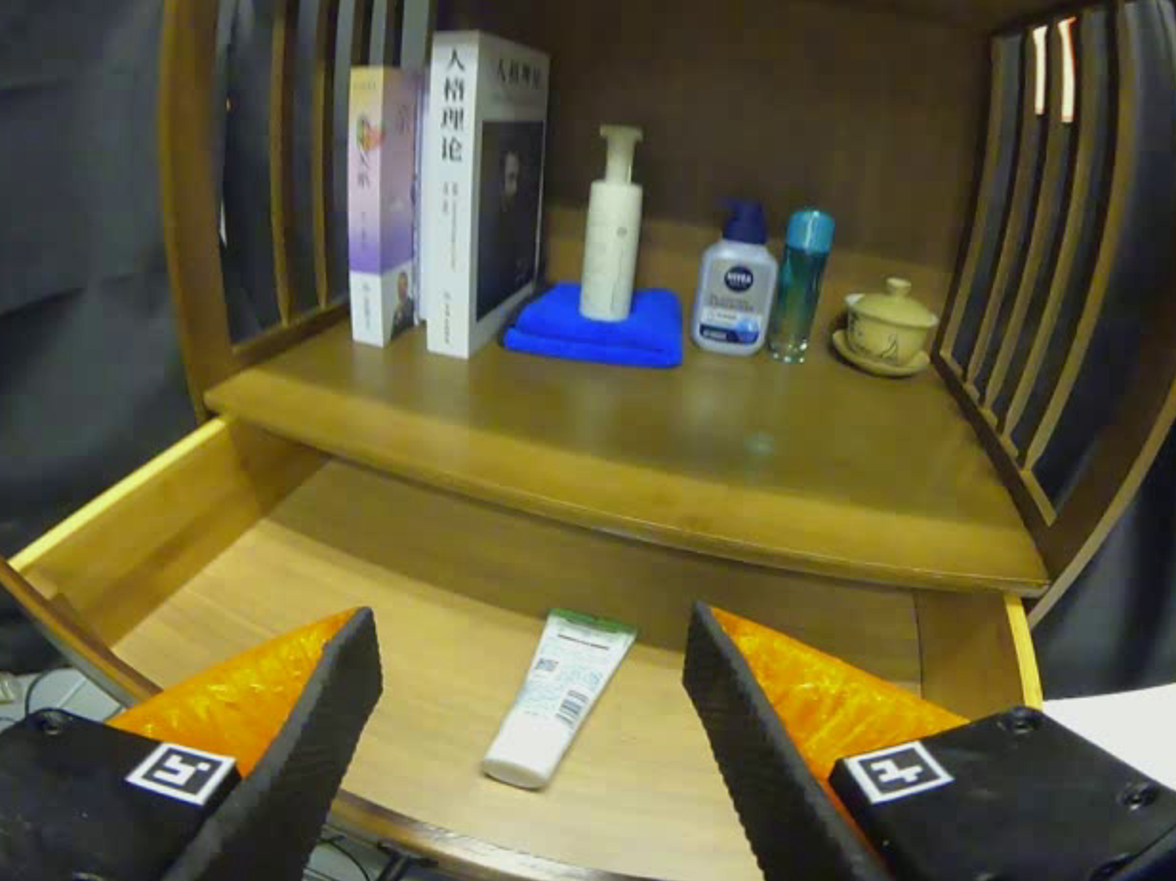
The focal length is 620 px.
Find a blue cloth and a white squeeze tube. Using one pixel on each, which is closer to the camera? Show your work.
Blue cloth: pixel (635, 342), depth ≈ 46.5 cm
White squeeze tube: pixel (584, 641), depth ≈ 32.7 cm
Compare the depths: 32.7 < 46.5
Closer: white squeeze tube
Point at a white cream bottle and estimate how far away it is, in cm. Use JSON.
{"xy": [610, 231], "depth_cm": 49.0}
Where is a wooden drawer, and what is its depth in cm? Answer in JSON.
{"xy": [254, 536], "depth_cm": 41.1}
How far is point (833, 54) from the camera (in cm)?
44.4
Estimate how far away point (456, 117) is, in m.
0.39
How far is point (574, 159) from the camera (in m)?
0.57
